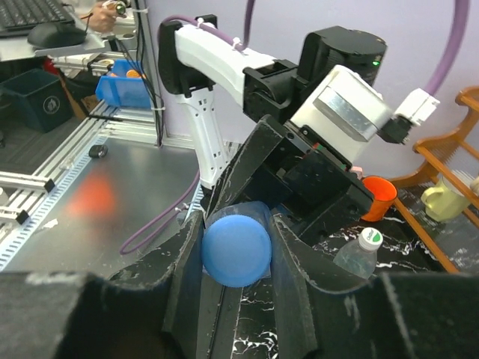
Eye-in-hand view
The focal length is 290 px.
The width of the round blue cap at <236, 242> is 2.2 cm.
